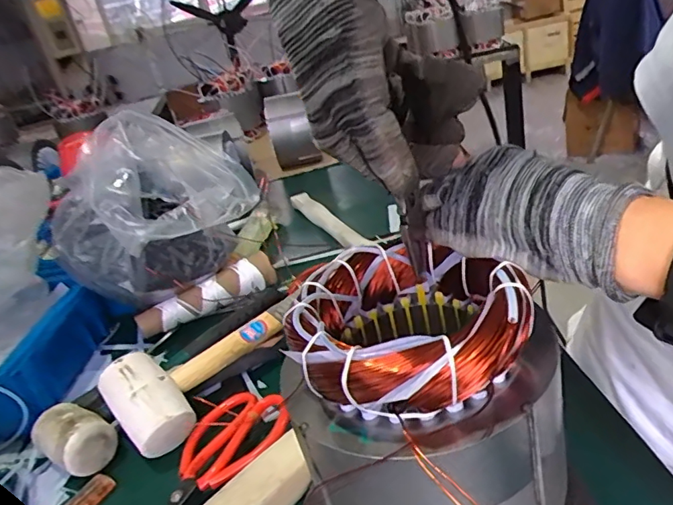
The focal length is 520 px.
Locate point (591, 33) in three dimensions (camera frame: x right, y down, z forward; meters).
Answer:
(1.102, -0.944, 2.165)

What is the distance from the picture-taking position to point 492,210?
280 millimetres

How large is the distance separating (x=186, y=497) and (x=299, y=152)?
33.57 inches

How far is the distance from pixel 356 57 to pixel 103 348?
556 millimetres

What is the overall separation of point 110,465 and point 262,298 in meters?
0.244

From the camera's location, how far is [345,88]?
0.240m

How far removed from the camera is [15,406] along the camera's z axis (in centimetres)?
49.6

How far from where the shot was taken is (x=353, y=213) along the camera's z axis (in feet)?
3.051

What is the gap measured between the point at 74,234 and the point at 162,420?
271mm

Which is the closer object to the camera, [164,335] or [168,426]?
[168,426]

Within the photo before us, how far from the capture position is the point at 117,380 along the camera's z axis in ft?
1.544

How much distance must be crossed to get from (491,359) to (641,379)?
261 millimetres

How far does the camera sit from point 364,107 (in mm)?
242

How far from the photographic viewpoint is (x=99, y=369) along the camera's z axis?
2.062ft

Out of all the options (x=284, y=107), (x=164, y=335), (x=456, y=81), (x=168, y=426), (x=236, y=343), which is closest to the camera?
(x=456, y=81)

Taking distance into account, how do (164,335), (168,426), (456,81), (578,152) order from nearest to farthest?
(456,81) < (168,426) < (164,335) < (578,152)

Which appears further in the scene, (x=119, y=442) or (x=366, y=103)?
(x=119, y=442)

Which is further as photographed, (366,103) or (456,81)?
(456,81)

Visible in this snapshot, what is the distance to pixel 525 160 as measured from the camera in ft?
0.956

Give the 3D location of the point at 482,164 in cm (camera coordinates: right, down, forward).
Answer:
(8.7, -5.2, 30.4)

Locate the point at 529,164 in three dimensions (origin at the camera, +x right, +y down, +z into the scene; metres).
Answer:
(0.110, -0.050, 0.289)

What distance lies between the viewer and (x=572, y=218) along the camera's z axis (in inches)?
10.45

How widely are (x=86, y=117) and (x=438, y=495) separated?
1.485m
